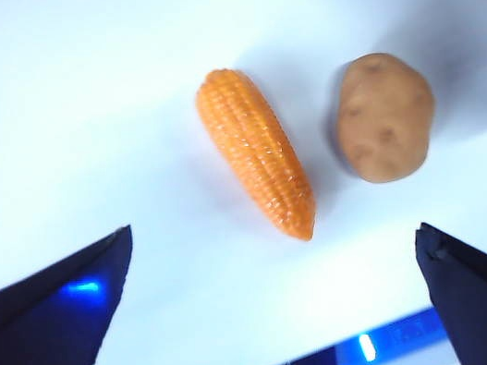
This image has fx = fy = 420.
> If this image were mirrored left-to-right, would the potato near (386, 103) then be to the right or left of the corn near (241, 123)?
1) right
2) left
2) left
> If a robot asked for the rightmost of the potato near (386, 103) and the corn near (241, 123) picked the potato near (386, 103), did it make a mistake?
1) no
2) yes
1) no
